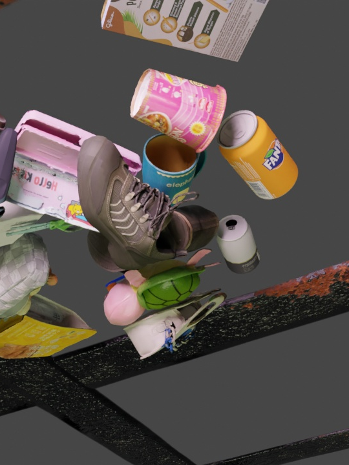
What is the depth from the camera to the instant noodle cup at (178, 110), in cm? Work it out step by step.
Opposite edges: (135, 88), (221, 123)
Physical size parallel to the image plane ≈ 12.8 cm
Size in pixels = sqrt((221 - 135)^2 + (123 - 88)^2) = 93 px
Focal length ≈ 590 px
Depth = focal length * physical size / size in pixels = 590 * 12.8 / 93 = 81.2 cm
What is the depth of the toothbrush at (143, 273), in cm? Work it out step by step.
Opposite edges: (109, 290), (173, 259)
Physical size parallel to the image plane ≈ 14.0 cm
Size in pixels = sqrt((173 - 109)^2 + (290 - 259)^2) = 71 px
Depth = focal length * physical size / size in pixels = 590 * 14.0 / 71 = 116.3 cm
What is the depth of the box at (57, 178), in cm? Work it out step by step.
Opposite edges: (16, 125), (137, 174)
Physical size parallel to the image plane ≈ 19.9 cm
Size in pixels = sqrt((137 - 16)^2 + (174 - 125)^2) = 131 px
Depth = focal length * physical size / size in pixels = 590 * 19.9 / 131 = 89.6 cm
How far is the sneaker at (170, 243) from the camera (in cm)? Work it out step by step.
Opposite edges: (91, 256), (218, 220)
Physical size parallel to the image plane ≈ 23.1 cm
Size in pixels = sqrt((218 - 91)^2 + (256 - 220)^2) = 132 px
Depth = focal length * physical size / size in pixels = 590 * 23.1 / 132 = 103.2 cm
